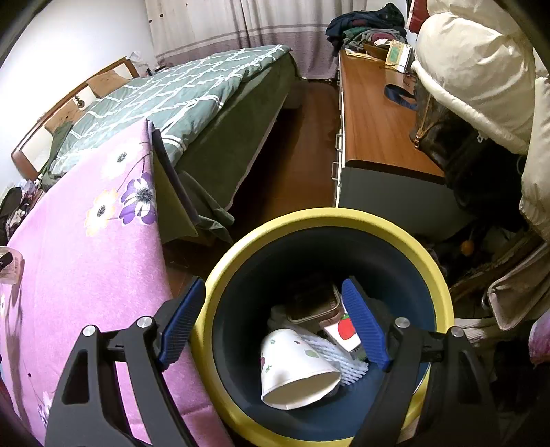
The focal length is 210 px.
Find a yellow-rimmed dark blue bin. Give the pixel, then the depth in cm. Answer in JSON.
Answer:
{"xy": [443, 285], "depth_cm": 14.2}

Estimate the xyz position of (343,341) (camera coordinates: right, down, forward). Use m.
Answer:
(0.082, 0.135, 0.211)

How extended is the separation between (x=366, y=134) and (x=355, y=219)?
400 millimetres

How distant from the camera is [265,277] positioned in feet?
0.763

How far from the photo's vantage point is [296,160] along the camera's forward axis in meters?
1.362

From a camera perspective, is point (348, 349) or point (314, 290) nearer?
point (348, 349)

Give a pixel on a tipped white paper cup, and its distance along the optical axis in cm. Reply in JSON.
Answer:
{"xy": [296, 371], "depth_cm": 16.5}

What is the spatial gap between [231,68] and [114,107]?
1.266 m

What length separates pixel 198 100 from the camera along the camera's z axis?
71.2 cm

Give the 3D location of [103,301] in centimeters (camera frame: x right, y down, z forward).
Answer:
(-14.2, 6.4, 12.7)

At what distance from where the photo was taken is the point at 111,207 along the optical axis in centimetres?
18.4

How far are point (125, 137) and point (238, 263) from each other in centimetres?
26.8

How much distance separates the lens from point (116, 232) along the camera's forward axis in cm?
16.4

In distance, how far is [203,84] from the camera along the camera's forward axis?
0.877m

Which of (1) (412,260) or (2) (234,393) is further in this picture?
(1) (412,260)

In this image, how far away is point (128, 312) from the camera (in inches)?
4.78

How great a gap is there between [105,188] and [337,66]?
2675 mm

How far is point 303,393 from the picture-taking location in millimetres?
164

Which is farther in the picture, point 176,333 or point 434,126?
point 434,126
